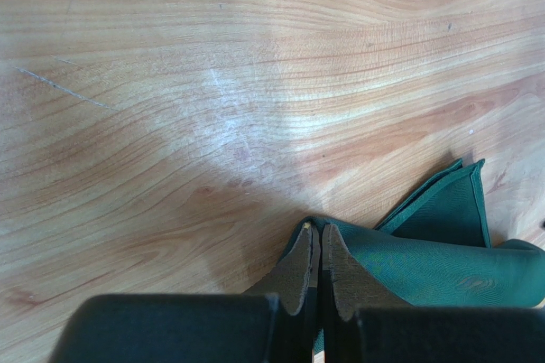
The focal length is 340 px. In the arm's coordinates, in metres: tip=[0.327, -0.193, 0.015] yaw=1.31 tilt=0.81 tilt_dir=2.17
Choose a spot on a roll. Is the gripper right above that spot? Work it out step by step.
Roll: at (456, 210)
Going straight down, the gripper lands at: (310, 226)
Offset right in the picture: about 0.108 m
Offset up in the picture: about -0.014 m (measured parallel to the ground, though from here the point appears above the landing spot)
Picture right, in the arm's axes = (cos(yaw), sin(yaw)) = (cos(1.31), sin(1.31)) = (0.258, 0.966)
Picture up, in the arm's axes = (-sin(yaw), cos(yaw)) = (-0.966, 0.258)
Move = offset right * picture right + offset up * picture up = 0.108 * (0.258, 0.966) + (-0.014) * (-0.966, 0.258) = (0.041, 0.101) m
Goal = tip + move = (0.327, -0.193) + (0.041, 0.101) = (0.368, -0.092) m
Distance to move = sqrt(0.041^2 + 0.101^2) = 0.109 m
Lined up (within 0.02 m)? 0.109 >= 0.02, so no
